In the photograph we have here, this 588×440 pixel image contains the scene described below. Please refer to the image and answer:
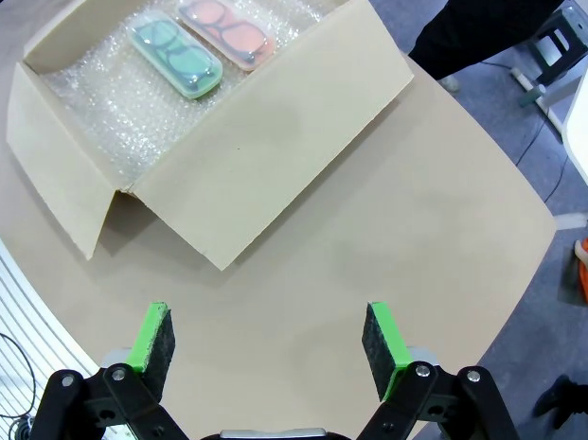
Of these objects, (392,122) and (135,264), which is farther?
(392,122)

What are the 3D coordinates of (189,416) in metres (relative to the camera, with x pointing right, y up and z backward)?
(-0.131, -0.247, -0.368)

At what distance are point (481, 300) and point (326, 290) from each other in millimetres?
223

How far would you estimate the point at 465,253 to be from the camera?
0.420 metres

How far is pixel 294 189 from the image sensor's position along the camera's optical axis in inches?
14.44

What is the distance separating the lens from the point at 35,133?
307 mm

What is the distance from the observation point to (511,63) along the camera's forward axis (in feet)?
5.003

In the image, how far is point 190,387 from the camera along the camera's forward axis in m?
0.372

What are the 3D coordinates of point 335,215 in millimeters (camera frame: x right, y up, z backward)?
(50, 6, -409)

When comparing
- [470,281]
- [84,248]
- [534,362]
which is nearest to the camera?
[84,248]

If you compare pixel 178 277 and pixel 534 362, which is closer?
pixel 178 277

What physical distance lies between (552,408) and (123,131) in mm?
2311

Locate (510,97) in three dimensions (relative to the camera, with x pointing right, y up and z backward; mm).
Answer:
(1156, 656, -1492)

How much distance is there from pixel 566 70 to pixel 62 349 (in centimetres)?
232.9

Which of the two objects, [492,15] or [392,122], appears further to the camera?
[492,15]

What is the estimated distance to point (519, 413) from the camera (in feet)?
4.377

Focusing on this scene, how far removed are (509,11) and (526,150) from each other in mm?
1142

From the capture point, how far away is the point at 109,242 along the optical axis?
1.252 feet

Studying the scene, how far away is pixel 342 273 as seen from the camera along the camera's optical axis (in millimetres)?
402

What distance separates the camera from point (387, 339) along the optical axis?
11.2 cm

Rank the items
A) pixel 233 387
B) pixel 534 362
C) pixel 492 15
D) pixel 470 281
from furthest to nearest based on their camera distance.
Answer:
1. pixel 534 362
2. pixel 492 15
3. pixel 470 281
4. pixel 233 387

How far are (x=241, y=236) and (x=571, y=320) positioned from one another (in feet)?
6.607

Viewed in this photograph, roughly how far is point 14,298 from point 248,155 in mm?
387
